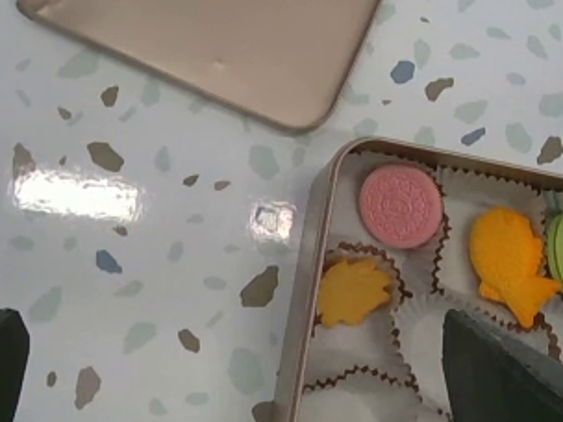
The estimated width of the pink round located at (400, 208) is 4.1 cm.
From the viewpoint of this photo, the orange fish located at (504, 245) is 37.1 cm away.
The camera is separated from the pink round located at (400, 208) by 36.7 cm.
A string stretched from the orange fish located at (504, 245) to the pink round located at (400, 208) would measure 5.8 cm.
